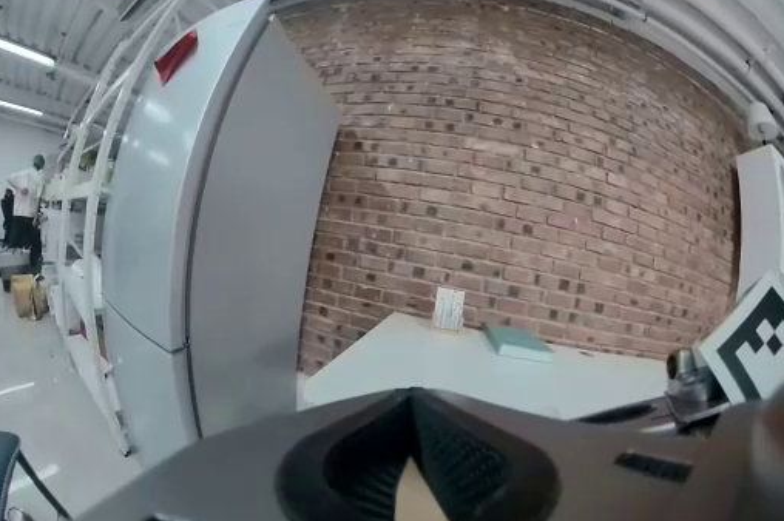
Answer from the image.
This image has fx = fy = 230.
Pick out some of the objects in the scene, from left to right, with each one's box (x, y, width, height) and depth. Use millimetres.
white card: [432, 287, 33, 44], 735 mm
teal book: [483, 325, 71, 37], 618 mm

